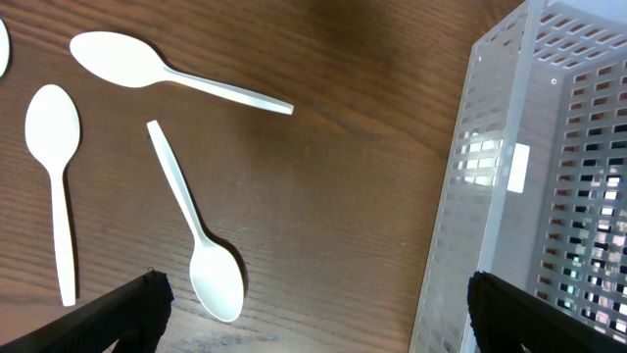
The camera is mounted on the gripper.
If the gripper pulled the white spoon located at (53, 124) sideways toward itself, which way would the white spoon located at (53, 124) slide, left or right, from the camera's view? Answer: right
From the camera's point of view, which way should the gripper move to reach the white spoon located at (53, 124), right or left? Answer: left
